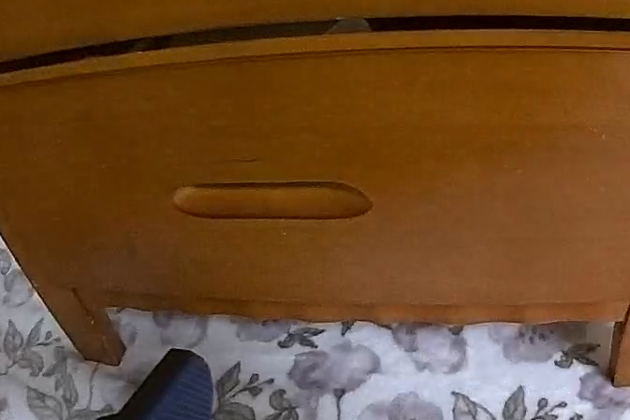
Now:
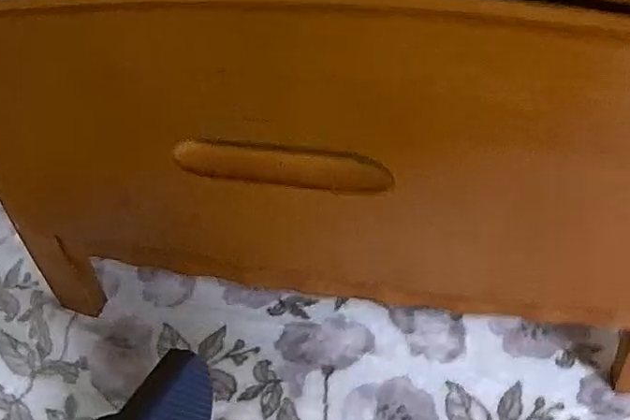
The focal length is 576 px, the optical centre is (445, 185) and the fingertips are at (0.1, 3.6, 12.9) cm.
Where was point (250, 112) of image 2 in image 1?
[236, 155]
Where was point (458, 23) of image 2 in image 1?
[414, 55]
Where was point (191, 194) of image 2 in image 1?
[192, 236]
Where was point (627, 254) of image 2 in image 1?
[599, 250]
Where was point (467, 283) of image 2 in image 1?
[455, 293]
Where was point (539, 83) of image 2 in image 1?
[492, 100]
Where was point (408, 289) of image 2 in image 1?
[400, 304]
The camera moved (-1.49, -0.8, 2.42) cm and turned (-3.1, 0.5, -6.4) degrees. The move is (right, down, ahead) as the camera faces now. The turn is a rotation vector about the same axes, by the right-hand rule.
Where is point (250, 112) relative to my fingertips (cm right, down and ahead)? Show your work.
Same point in image 1: (236, 155)
Lens distortion: too large to triangulate
Estimated depth ≈ 22.6 cm
Right of the camera ≈ -8.0 cm
Down from the camera ≈ -3.0 cm
Offset = (right, down, depth) − fingertips = (-8.0, -3.0, 22.6) − (0.1, 3.6, 12.9) = (-8.1, -6.6, 9.7) cm
If I closed now, would that point be between the fingertips? no
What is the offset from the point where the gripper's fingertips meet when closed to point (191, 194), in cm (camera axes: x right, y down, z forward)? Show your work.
Same point in image 1: (192, 236)
Lens distortion: too large to triangulate
Estimated depth ≈ 26.2 cm
Right of the camera ≈ -12.4 cm
Down from the camera ≈ 0.4 cm
Offset = (right, down, depth) − fingertips = (-12.4, 0.4, 26.2) − (0.1, 3.6, 12.9) = (-12.5, -3.2, 13.3) cm
If I closed now, would that point be between the fingertips? no
